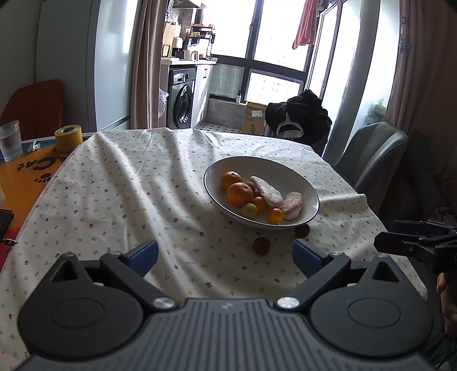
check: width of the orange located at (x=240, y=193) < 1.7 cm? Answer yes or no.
No

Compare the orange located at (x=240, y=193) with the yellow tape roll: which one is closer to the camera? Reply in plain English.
The orange sits closer.

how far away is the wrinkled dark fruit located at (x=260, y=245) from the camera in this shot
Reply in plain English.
The wrinkled dark fruit located at (x=260, y=245) sits about 28.5 cm away.

